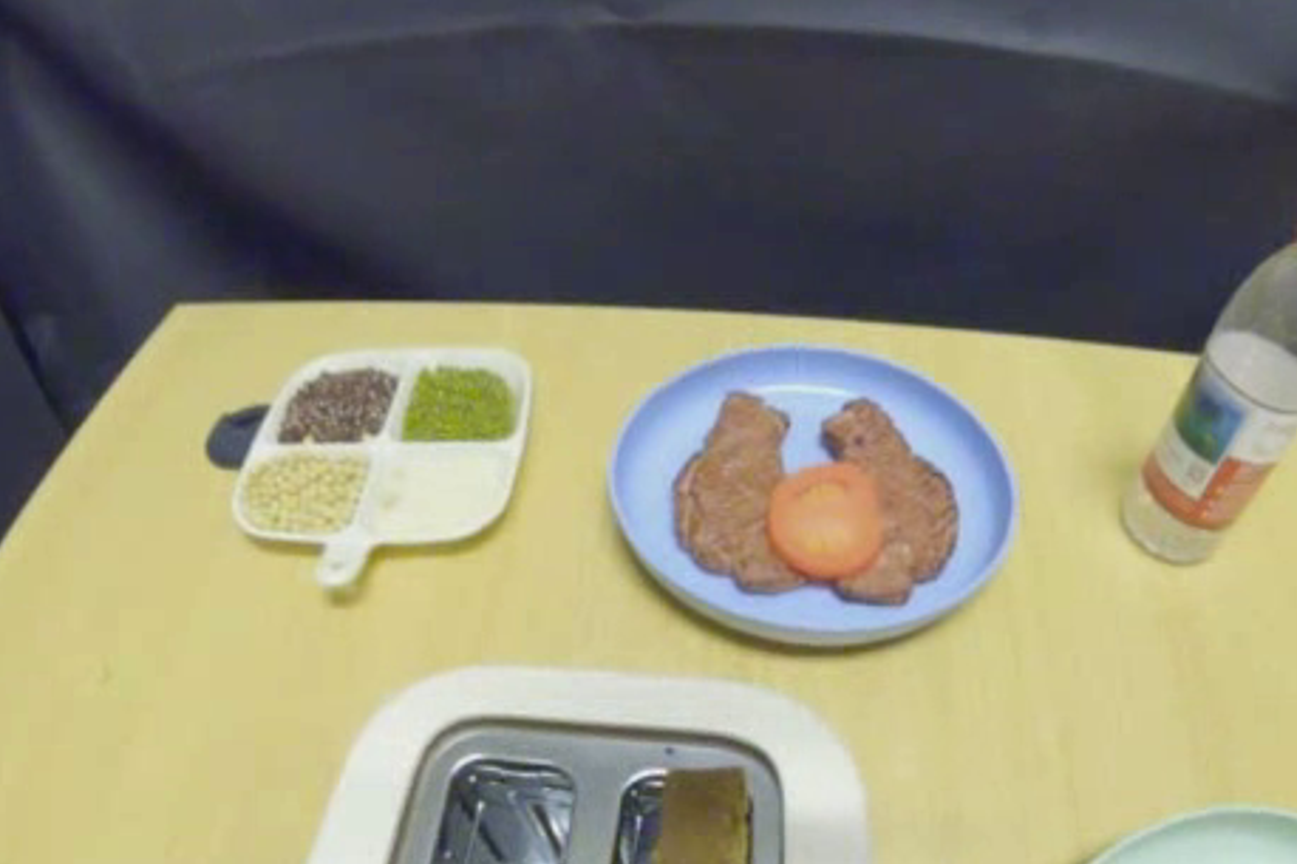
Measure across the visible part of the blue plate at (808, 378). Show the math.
Real size: about 20.7 cm
Edges: (613, 497), (1015, 497)
Size in pixels = 1015 - 613 = 402 px
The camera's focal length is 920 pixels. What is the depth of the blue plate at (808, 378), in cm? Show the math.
Distance from the camera = focal length * real size / size in pixels = 920 * 20.7 / 402 = 47.4 cm
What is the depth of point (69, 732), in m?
0.340
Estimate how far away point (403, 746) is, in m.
0.187
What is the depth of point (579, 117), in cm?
58.3
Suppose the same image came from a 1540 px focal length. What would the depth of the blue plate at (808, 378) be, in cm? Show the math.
Distance from the camera = focal length * real size / size in pixels = 1540 * 20.7 / 402 = 79.3 cm
